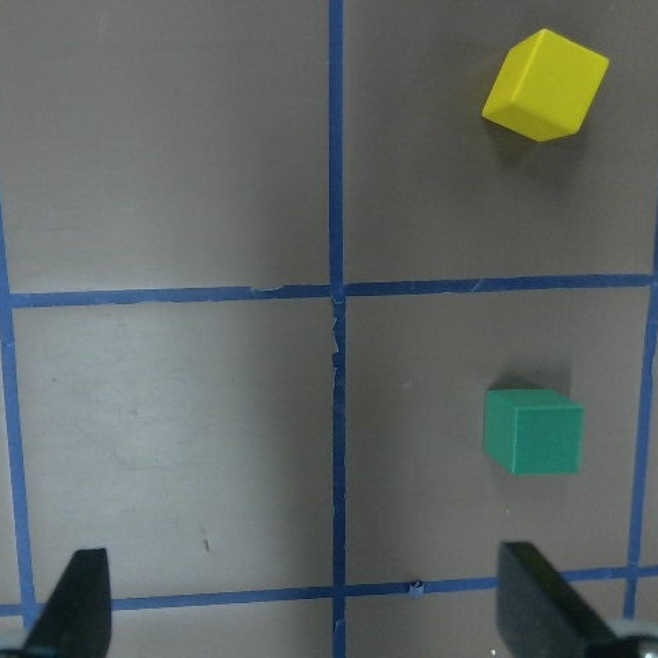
For the yellow cube, give the up-or-down offset from the gripper's boresight in the wrist image.
Up: 189 mm

Distance the end effector must still advance to come level with the yellow cube?
Roughly 261 mm

From the fingertips, how far forward (along the gripper axis) is the green block?
Roughly 275 mm

Relative to where the hand is now, is the yellow cube left or right?
Right

The green block: left or right of the hand?
Right

